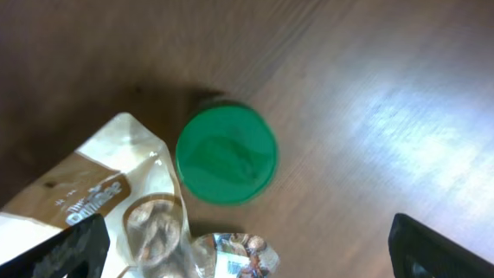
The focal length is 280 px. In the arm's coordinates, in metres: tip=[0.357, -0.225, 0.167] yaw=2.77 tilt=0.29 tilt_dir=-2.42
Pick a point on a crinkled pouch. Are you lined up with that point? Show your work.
Crinkled pouch: at (113, 181)
Spot straight below the gripper: (232, 156)
Offset right in the picture ≈ -0.093 m
Offset up in the picture ≈ -0.034 m
Picture right, in the arm's axes = (cos(yaw), sin(yaw)) = (cos(2.77), sin(2.77)) = (-0.932, 0.363)
Picture up, in the arm's axes = (-sin(yaw), cos(yaw)) = (-0.363, -0.932)
Move = offset right × picture right + offset up × picture up = -0.093 × (-0.932, 0.363) + (-0.034) × (-0.363, -0.932) = (0.099, -0.002) m
Target = tip + move = (0.357, -0.225) + (0.099, -0.002) = (0.456, -0.227) m
Length of the move = √(0.099² + (-0.002)²) = 0.099 m
Lined up (within 0.02 m)? 0.099 ≥ 0.02, so no
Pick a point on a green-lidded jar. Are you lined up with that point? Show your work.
Green-lidded jar: at (227, 148)
Spot straight below the gripper: (232, 156)
Offset right in the picture ≈ -0.003 m
Offset up in the picture ≈ 0.005 m
Picture right, in the arm's axes = (cos(yaw), sin(yaw)) = (cos(2.77), sin(2.77)) = (-0.932, 0.363)
Picture up, in the arm's axes = (-sin(yaw), cos(yaw)) = (-0.363, -0.932)
Move = offset right × picture right + offset up × picture up = -0.003 × (-0.932, 0.363) + 0.005 × (-0.363, -0.932) = (0.001, -0.006) m
Target = tip + move = (0.357, -0.225) + (0.001, -0.006) = (0.358, -0.231) m
Length of the move = √(0.001² + (-0.006)²) = 0.006 m
Lined up (within 0.02 m)? 0.006 < 0.02, so yes
